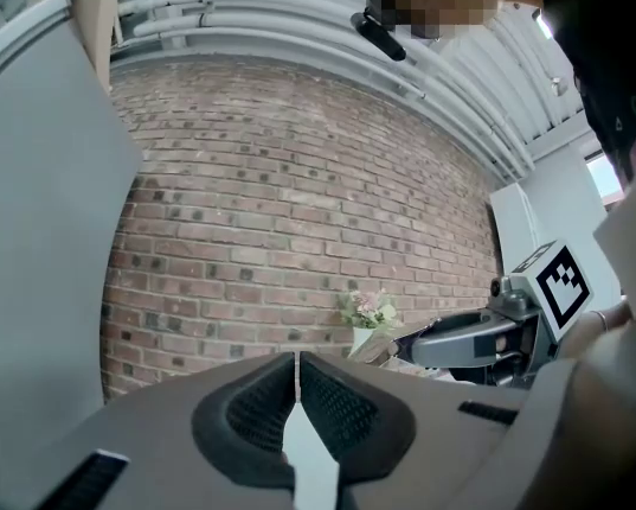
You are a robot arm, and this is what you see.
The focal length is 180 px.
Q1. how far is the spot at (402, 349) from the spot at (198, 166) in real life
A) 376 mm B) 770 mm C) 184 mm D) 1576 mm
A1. B) 770 mm

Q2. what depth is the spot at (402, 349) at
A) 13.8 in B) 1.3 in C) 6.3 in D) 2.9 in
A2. C) 6.3 in

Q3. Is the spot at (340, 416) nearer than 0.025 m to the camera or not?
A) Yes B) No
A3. B) No

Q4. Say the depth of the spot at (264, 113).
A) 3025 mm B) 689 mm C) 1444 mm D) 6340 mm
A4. B) 689 mm

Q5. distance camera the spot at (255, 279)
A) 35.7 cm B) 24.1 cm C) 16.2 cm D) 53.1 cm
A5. D) 53.1 cm

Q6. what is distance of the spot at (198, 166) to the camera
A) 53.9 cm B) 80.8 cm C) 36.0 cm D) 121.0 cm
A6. A) 53.9 cm

